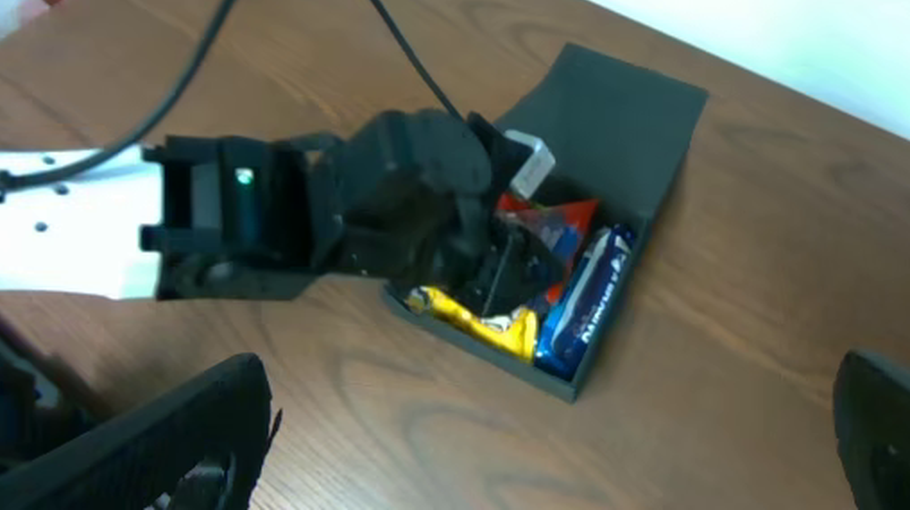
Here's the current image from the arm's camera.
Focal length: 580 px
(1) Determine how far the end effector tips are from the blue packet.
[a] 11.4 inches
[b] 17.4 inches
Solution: [b]
